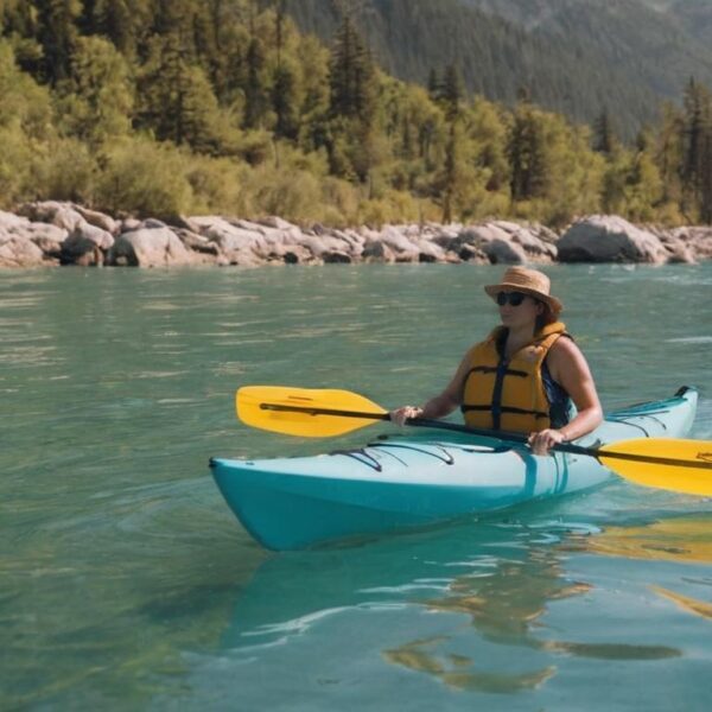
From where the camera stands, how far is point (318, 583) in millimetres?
3588

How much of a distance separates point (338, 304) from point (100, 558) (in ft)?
38.5

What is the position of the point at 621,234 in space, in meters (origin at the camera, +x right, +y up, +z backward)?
(8.40, 3.85, -32.69)

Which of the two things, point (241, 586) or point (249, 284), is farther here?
point (249, 284)

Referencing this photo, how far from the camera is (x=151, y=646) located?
119 inches

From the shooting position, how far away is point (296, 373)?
852cm

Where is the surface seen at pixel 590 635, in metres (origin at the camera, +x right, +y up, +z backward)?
(0.70, -0.84, -3.08)

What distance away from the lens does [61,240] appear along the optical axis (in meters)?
25.4

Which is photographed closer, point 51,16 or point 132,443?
point 132,443

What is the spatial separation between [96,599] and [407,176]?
184 ft

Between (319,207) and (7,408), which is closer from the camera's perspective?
(7,408)

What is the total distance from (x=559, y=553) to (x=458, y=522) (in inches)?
19.8

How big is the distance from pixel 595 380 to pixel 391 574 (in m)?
5.06

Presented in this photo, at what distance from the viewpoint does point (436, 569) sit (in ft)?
12.3

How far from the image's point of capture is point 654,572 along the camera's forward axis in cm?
370

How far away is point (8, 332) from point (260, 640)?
8.76 metres

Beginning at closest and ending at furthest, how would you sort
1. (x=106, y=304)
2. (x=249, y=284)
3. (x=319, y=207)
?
(x=106, y=304) → (x=249, y=284) → (x=319, y=207)

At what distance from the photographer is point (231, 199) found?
36844 millimetres

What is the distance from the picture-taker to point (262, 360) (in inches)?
367

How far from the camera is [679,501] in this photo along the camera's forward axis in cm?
481

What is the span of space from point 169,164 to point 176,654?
3189 cm

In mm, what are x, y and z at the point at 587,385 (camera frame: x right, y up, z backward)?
(1038, -130, -4613)

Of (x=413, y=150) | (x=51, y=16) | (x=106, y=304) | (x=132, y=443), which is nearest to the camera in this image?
(x=132, y=443)
